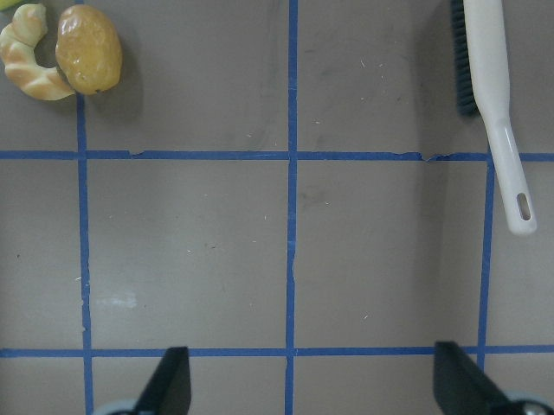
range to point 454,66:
46.5 centimeters
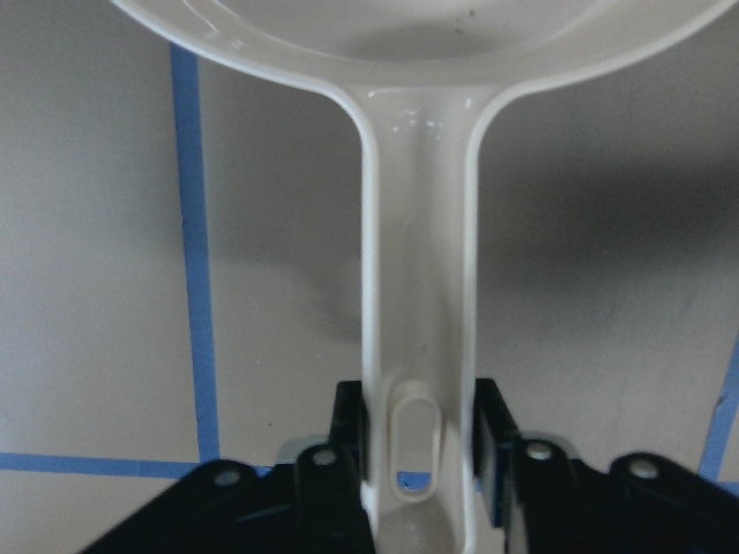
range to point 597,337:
23.6 centimeters
